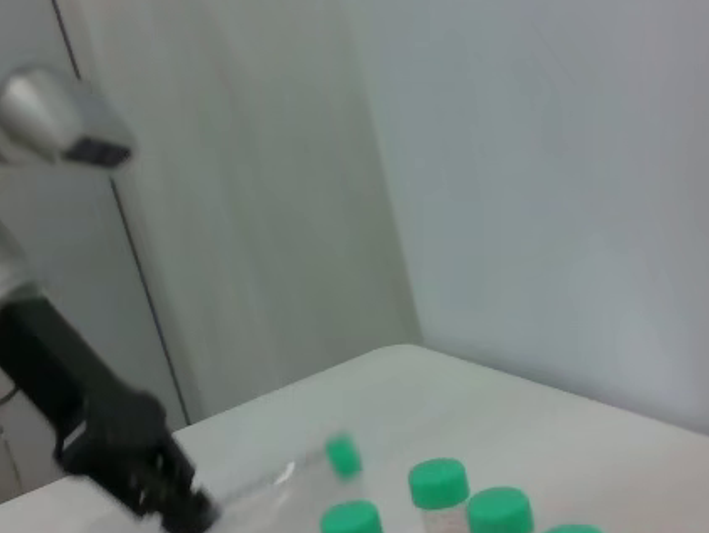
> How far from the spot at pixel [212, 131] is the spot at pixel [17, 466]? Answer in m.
About 0.666 m.
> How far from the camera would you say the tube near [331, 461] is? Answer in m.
About 0.669 m.
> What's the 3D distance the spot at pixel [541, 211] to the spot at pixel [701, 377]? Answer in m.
About 0.145 m.
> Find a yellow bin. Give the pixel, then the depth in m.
I can't see the yellow bin here.
